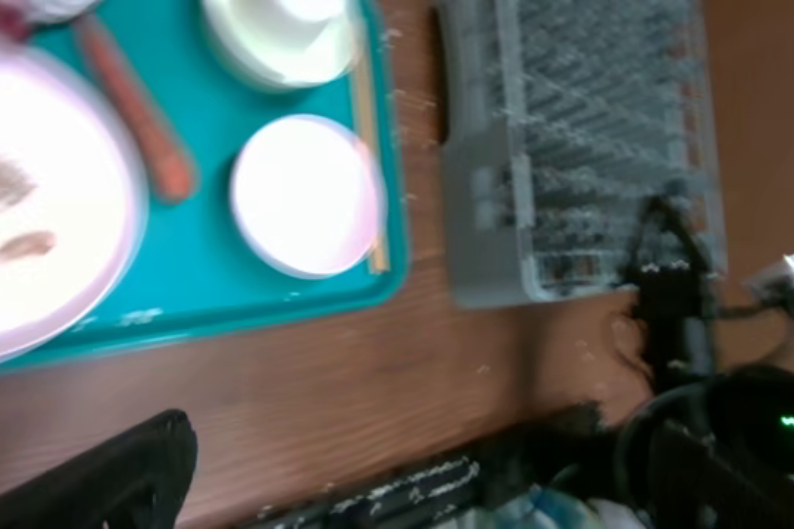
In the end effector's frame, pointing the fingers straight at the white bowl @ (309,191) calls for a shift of 0.09 m left and 0.05 m down.
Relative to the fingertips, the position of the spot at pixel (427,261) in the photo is higher.
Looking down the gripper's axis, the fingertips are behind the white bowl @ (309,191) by 0.31 m.
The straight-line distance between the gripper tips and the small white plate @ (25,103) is 0.33 m.
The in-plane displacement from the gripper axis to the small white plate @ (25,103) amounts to 0.24 m left and 0.04 m up.
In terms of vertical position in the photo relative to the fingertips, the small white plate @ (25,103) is further up.
